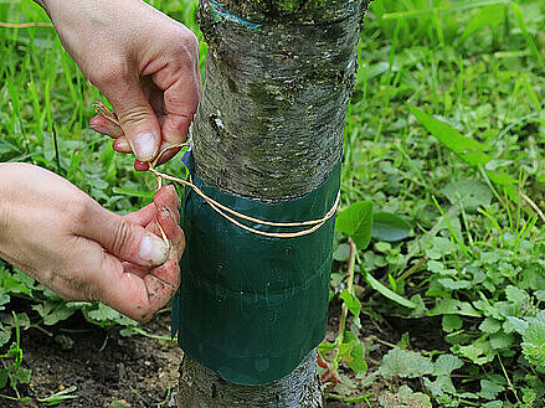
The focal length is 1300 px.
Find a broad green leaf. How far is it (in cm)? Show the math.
Pixel: (453, 139)
Edge pixels: (409, 107), (486, 163)
Size in pixels = sqrt((486 - 409)^2 + (163 - 107)^2) = 95 px
Real size: about 8.1 cm
Distance = focal length * real size / size in pixels = 1300 * 8.1 / 95 = 110.8 cm
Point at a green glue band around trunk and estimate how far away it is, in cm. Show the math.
Pixel: (252, 284)
Edge pixels: (230, 381), (339, 163)
Size in pixels = sqrt((339 - 230)^2 + (381 - 163)^2) = 244 px
Real size: about 15.8 cm
Distance = focal length * real size / size in pixels = 1300 * 15.8 / 244 = 84.2 cm
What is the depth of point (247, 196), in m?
0.817
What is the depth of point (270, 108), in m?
0.781
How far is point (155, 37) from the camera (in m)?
0.855
